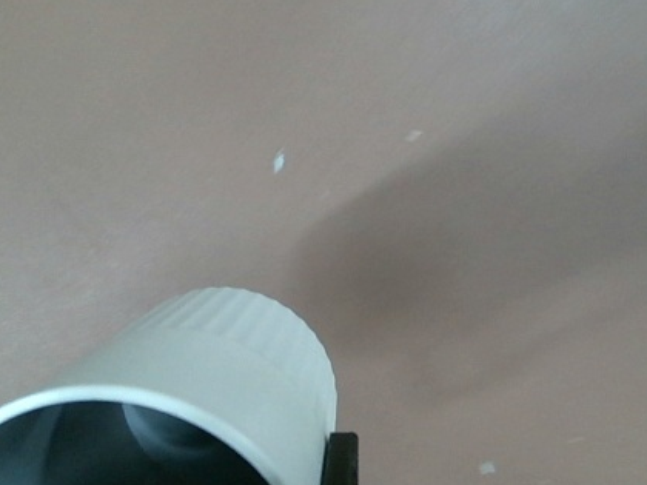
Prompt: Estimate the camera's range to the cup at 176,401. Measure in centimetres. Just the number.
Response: 10.8

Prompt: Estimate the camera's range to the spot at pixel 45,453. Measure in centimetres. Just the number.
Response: 15.5

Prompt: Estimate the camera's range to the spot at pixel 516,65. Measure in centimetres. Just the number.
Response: 25.0

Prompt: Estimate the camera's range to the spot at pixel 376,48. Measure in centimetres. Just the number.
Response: 25.6

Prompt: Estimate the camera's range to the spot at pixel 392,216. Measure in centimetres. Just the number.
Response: 26.7

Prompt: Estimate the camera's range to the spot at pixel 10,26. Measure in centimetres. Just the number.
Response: 27.3

